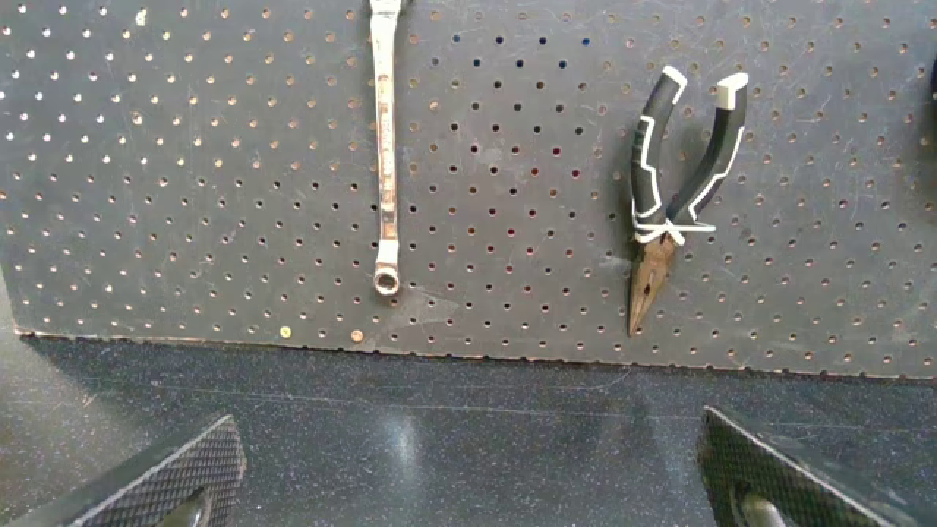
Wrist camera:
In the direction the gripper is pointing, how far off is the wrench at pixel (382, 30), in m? around 0.237 m
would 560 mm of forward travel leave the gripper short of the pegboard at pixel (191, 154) no
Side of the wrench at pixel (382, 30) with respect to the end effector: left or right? left
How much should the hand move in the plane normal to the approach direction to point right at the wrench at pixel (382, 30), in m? 0.060 m to the left, 0.074 m up
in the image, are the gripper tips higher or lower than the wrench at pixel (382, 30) lower
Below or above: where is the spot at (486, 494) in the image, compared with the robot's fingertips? below
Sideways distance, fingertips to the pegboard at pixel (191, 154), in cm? 19.2 cm to the left
